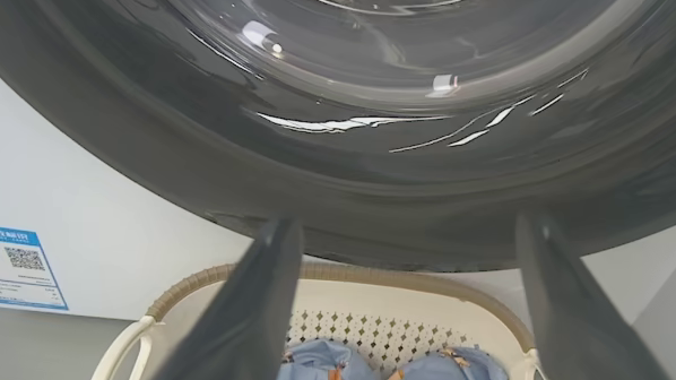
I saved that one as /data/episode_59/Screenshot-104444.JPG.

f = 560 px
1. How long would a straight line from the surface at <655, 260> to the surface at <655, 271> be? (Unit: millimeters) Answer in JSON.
{"answer_mm": 15}
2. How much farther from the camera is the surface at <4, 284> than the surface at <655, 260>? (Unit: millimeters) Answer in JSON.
{"answer_mm": 79}
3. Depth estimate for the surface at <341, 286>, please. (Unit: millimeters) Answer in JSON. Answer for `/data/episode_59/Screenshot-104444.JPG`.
{"answer_mm": 460}
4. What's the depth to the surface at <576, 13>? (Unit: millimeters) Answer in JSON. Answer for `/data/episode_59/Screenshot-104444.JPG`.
{"answer_mm": 300}
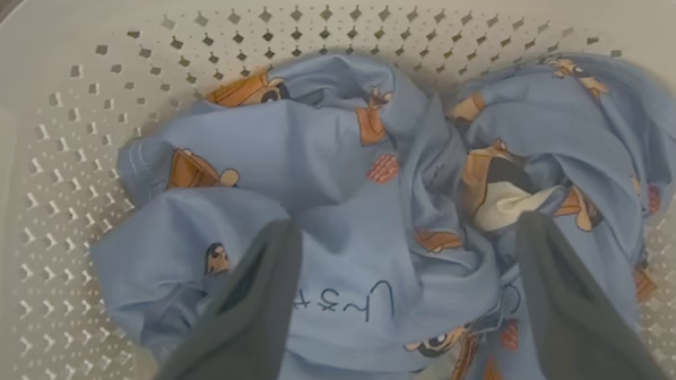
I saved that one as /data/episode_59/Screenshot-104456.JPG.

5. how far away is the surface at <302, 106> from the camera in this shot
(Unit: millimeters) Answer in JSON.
{"answer_mm": 250}
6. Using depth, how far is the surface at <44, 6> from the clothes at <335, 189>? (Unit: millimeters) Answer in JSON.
{"answer_mm": 119}
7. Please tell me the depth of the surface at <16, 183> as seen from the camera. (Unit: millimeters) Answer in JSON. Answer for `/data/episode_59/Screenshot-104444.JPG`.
{"answer_mm": 422}
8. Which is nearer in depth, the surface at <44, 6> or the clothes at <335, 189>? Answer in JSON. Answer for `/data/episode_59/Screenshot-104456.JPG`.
{"answer": "surface at <44, 6>"}
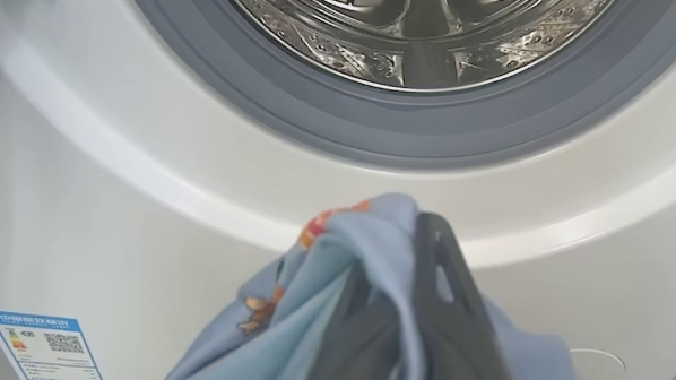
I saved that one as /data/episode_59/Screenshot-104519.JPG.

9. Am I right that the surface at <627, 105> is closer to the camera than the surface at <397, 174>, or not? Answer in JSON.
{"answer": true}
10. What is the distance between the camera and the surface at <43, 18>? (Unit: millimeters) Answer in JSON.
{"answer_mm": 301}
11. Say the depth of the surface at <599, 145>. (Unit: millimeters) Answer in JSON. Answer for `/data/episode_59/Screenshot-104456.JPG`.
{"answer_mm": 224}
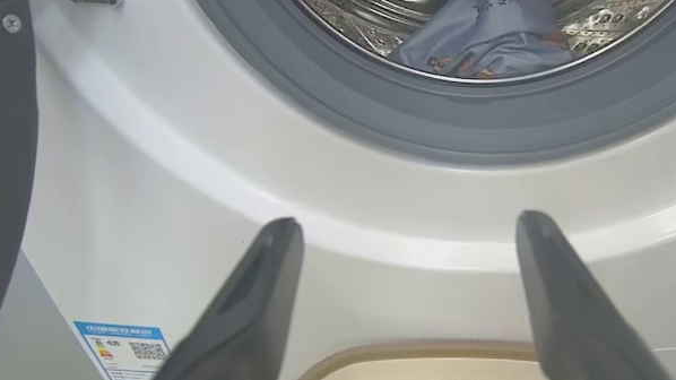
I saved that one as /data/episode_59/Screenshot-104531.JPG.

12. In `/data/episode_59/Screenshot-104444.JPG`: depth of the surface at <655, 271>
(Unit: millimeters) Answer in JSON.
{"answer_mm": 439}
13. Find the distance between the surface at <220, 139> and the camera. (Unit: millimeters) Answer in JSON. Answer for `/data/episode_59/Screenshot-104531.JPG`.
{"answer_mm": 335}
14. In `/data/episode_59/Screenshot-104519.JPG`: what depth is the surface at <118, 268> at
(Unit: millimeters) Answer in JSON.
{"answer_mm": 410}
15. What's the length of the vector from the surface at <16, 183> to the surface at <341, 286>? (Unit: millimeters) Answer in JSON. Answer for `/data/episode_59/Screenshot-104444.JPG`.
{"answer_mm": 243}
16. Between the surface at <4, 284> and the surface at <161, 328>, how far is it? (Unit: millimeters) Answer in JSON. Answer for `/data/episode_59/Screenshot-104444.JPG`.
{"answer_mm": 178}
